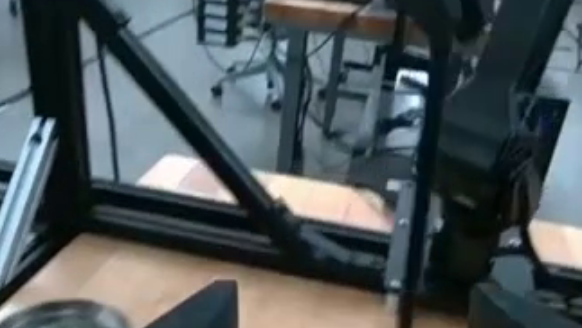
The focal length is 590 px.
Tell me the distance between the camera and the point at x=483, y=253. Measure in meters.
Approx. 0.47 metres.

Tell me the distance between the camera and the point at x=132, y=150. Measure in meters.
Approx. 2.56 metres.

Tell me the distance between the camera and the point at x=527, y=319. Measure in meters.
Approx. 0.08 metres.

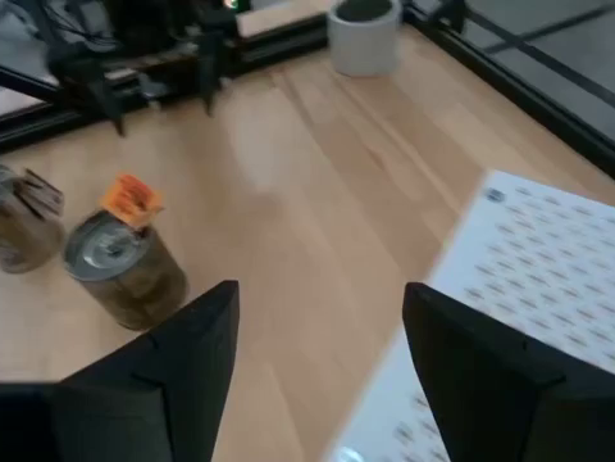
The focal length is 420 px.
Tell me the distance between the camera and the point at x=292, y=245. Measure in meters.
Approx. 0.42 metres.

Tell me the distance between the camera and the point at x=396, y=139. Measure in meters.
Approx. 0.50 metres.

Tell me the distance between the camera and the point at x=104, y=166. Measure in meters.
Approx. 0.52 metres.

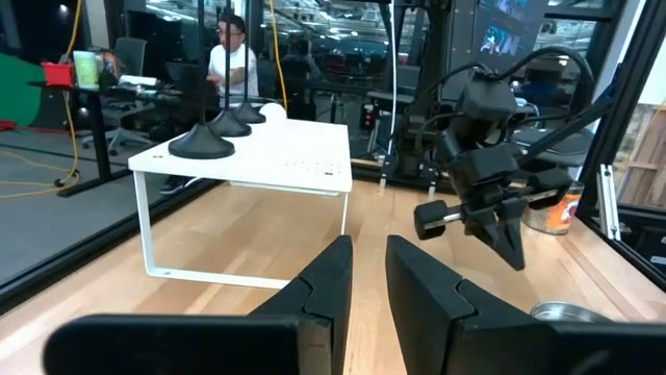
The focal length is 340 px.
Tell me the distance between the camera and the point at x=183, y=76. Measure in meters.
Approx. 2.32 metres.

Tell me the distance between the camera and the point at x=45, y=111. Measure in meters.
Approx. 3.85 metres.

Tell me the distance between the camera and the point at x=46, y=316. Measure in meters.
Approx. 0.30 metres.

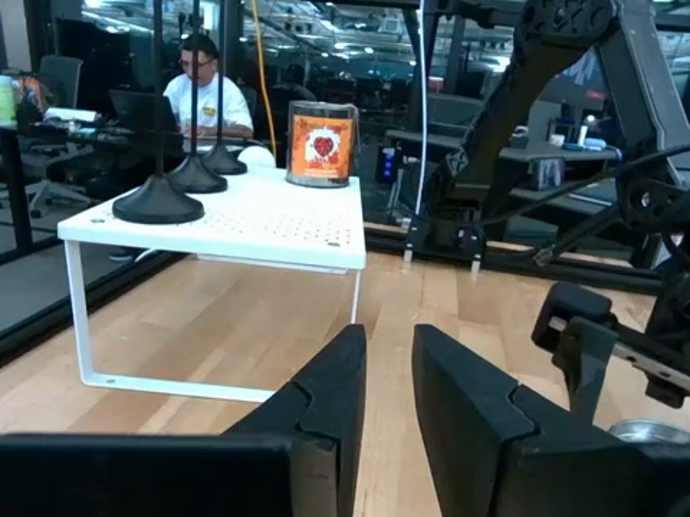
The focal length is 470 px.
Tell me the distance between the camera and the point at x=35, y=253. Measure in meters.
Approx. 2.70 metres.

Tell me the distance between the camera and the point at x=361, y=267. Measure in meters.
Approx. 0.33 metres.

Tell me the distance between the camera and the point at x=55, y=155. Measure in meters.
Approx. 2.73 metres.

